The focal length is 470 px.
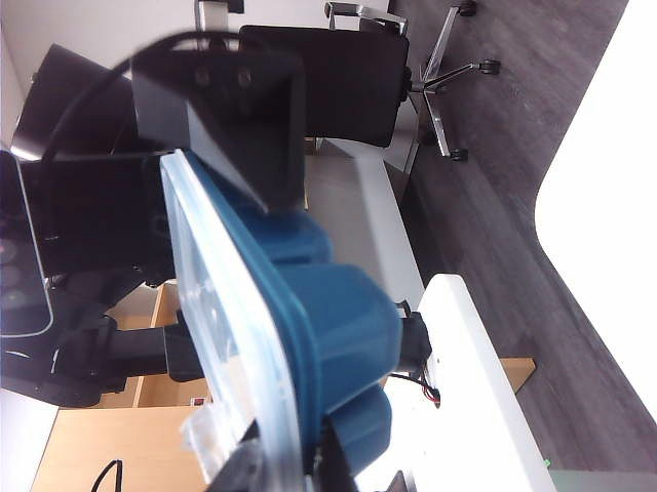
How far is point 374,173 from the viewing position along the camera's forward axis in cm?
250.1

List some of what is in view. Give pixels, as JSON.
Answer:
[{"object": "clear lid", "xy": [210, 308]}]

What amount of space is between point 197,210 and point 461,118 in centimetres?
209.3

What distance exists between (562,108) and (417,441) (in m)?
1.257

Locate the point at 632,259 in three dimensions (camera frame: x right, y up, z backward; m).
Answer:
(0.218, -0.011, -0.343)

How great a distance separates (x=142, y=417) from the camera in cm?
254.2

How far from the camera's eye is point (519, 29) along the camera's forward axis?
1649mm

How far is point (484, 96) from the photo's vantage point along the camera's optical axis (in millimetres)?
1876

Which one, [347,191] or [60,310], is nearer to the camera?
[60,310]

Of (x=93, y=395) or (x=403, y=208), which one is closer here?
(x=93, y=395)

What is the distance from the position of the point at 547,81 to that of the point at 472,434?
4.593 feet

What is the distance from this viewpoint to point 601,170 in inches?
14.83

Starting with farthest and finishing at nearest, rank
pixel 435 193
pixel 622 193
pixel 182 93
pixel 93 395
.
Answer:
pixel 435 193, pixel 93 395, pixel 622 193, pixel 182 93

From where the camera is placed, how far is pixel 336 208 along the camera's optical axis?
226.5 centimetres

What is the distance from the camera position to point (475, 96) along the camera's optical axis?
194.2cm

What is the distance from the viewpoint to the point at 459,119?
2.082 metres

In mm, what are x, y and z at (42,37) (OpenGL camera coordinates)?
(-1700, 1210, -2720)

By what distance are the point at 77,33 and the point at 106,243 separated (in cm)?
313.6
